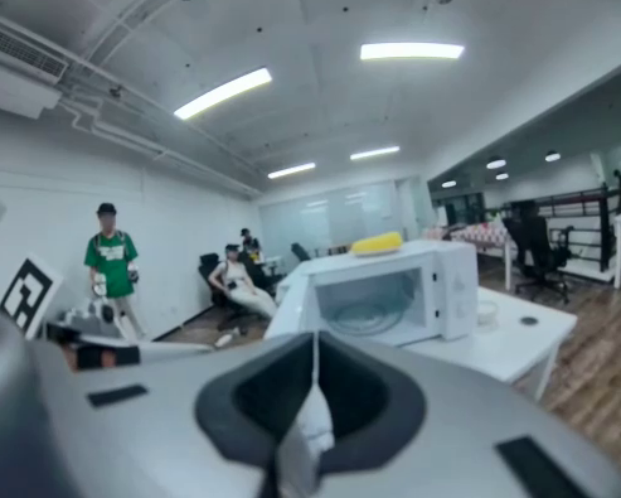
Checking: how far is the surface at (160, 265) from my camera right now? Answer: around 2.6 meters
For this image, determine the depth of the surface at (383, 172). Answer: around 5.2 meters
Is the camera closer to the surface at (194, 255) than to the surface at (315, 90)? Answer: no
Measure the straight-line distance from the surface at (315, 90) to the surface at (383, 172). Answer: around 3.2 meters
